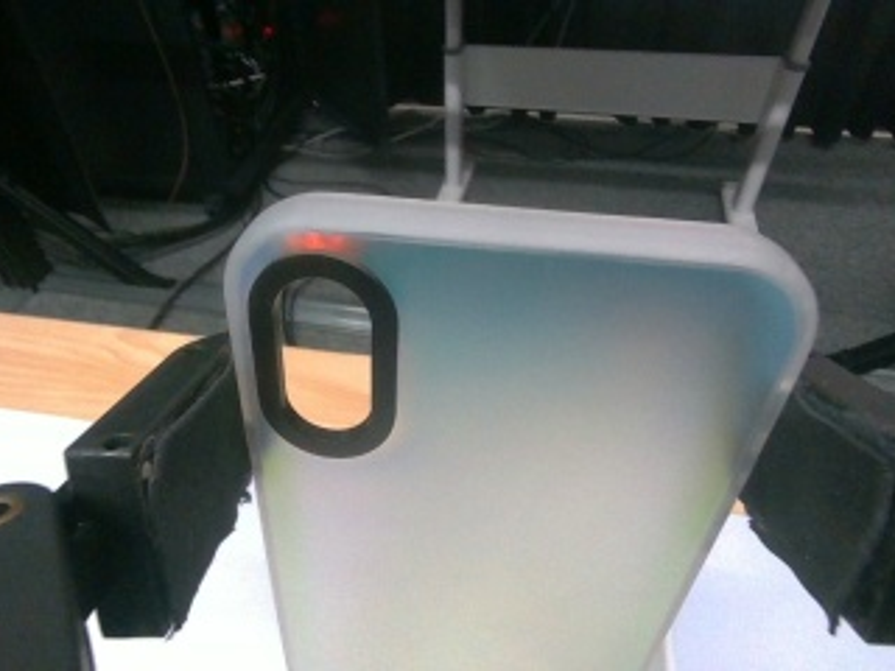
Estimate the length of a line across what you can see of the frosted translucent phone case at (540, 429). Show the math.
Physical size ~ 6.9 cm
Opposite edges: (247, 429), (770, 429)
Size in the image = 770 - 247 = 523 px
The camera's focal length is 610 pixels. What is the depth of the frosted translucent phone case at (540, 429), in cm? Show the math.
Distance from the camera = focal length * physical size / size in the image = 610 * 6.9 / 523 = 8.0 cm
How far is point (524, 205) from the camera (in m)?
1.668
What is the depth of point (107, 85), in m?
1.294
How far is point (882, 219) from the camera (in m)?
1.577
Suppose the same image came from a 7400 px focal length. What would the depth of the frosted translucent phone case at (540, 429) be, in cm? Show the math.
Distance from the camera = focal length * physical size / size in the image = 7400 * 6.9 / 523 = 97.6 cm
